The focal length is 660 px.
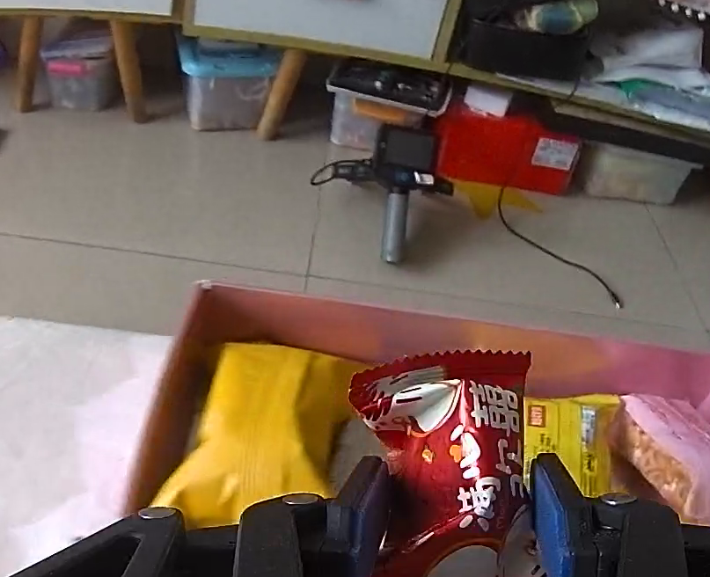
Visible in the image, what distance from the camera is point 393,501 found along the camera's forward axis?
0.140 metres

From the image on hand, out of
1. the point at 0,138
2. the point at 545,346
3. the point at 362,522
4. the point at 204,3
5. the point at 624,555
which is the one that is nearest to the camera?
the point at 624,555

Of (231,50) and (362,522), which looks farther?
(231,50)

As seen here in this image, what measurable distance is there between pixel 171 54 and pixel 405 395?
1.014 metres

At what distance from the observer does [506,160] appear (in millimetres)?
1013

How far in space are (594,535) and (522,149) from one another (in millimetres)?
967

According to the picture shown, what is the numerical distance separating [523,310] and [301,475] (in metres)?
0.693

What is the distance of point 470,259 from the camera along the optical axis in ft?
2.934

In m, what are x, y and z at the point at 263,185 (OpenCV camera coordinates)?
(-0.136, -0.150, 0.949)

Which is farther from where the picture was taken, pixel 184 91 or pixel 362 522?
pixel 184 91

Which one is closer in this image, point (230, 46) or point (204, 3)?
point (204, 3)

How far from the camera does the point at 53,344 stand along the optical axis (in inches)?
10.86

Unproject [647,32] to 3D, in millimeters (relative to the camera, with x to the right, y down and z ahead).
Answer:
(457, -422, 926)

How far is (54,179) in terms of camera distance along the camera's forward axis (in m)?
0.883

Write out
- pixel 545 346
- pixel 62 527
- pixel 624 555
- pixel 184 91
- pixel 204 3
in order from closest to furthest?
pixel 624 555 < pixel 62 527 < pixel 545 346 < pixel 204 3 < pixel 184 91

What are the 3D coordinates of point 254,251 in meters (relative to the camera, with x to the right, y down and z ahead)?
(-0.130, -0.047, 0.841)

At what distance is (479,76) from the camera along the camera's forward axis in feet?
3.039

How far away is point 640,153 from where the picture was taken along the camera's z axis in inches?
40.04

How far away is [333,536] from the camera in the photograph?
103mm

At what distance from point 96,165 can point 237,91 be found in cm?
25.0

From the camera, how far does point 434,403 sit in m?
0.146

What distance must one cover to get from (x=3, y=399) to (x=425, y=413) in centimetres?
19.7

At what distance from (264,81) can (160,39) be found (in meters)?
0.193
